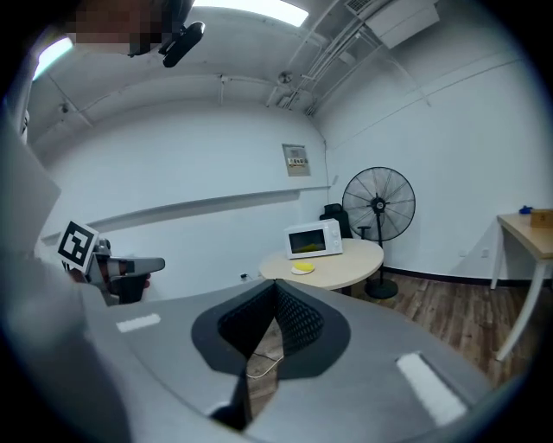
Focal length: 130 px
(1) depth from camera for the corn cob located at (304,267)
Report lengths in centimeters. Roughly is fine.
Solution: 78 cm
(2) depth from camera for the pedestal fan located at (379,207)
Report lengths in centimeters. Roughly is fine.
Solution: 117 cm
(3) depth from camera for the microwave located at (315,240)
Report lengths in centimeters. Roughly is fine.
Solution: 97 cm
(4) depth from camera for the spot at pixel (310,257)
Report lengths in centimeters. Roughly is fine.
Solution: 99 cm
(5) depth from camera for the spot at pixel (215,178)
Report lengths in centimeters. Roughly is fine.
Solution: 149 cm
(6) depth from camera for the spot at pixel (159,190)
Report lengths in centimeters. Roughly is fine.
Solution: 122 cm
